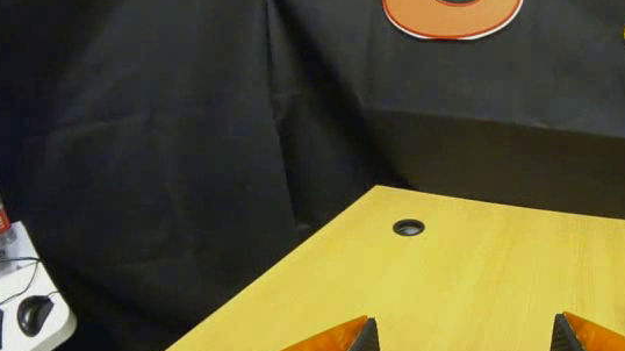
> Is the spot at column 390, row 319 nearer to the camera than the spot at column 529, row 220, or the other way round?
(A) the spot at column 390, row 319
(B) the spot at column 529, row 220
A
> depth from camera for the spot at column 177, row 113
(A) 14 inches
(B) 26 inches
B
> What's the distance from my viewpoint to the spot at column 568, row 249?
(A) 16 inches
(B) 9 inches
A
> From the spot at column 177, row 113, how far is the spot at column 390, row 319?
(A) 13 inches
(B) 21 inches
B
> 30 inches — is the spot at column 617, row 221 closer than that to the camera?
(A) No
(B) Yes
B
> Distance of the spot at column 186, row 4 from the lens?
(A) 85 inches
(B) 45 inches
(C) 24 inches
C
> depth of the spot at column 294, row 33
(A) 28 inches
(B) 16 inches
A
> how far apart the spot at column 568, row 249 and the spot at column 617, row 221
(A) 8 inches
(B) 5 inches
B
